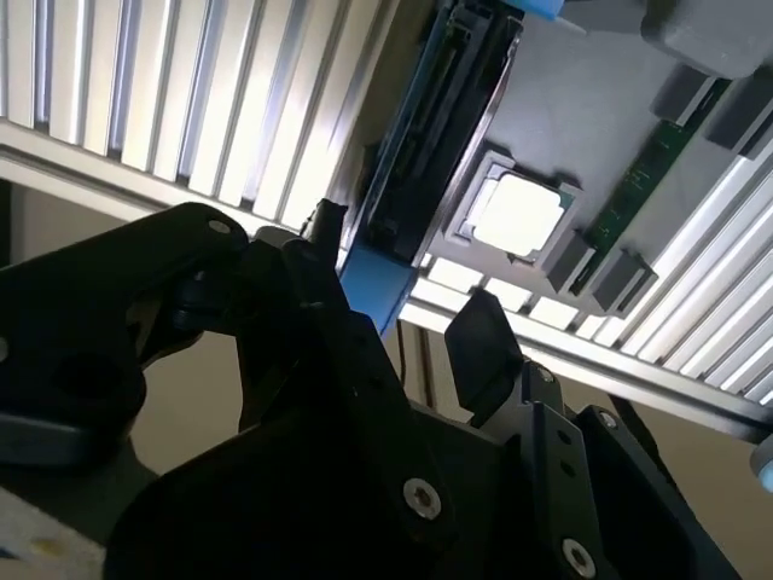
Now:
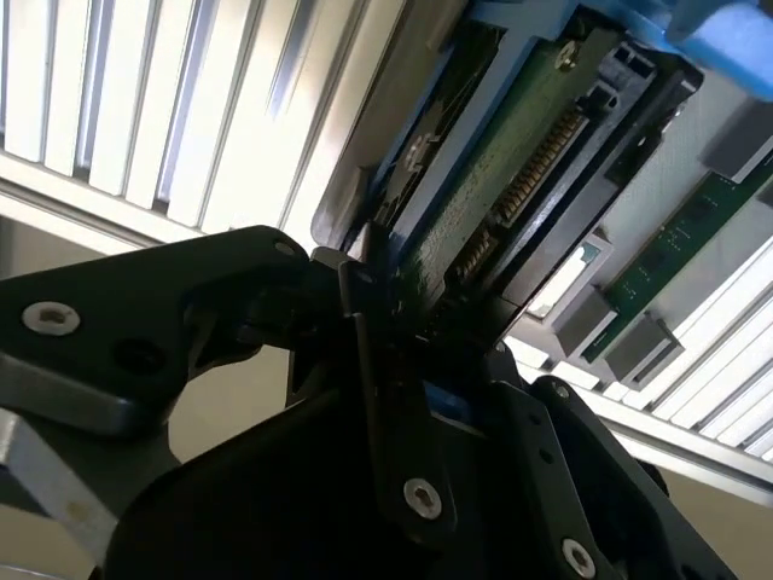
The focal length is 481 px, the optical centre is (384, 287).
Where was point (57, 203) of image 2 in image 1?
[92, 181]
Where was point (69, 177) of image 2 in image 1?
[103, 156]
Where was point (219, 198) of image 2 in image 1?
[233, 170]
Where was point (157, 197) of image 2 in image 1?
[179, 172]
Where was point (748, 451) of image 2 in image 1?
[707, 381]
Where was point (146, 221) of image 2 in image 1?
[170, 194]
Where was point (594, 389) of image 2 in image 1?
[568, 329]
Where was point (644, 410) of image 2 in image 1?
[613, 347]
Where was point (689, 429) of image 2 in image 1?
[653, 363]
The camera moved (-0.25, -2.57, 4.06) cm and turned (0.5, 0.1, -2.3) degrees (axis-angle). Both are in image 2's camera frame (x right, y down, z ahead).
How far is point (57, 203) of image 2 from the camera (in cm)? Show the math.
Same point in image 1: (92, 181)
Lens distortion: small
With the camera's turn undone = (92, 181) rotated by (-0.5, -0.1, 2.3) degrees = (96, 174)
Shift in x = 96 - 57 = 39 px
Pixels from centre = 96 - 384 = -288 px
Depth = (focal length · move right - pixels from centre · move ahead) / shift = (481 · (-0.25) - (-288) · 4.06) / 39 = (-120.25 - (-1169.28)) / 39 = 1049.03 / 39 = 26.9 cm
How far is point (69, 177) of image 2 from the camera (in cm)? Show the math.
Same point in image 1: (103, 156)
Lens distortion: small
With the camera's turn undone = (103, 156) rotated by (-0.5, -0.1, 2.3) degrees = (108, 149)
Shift in x = 108 - 69 = 39 px
Pixels from centre = 108 - 384 = -276 px
Depth = (focal length · move right - pixels from centre · move ahead) / shift = (481 · (-0.25) - (-276) · 4.06) / 39 = (-120.25 - (-1120.56)) / 39 = 1000.31 / 39 = 25.6 cm
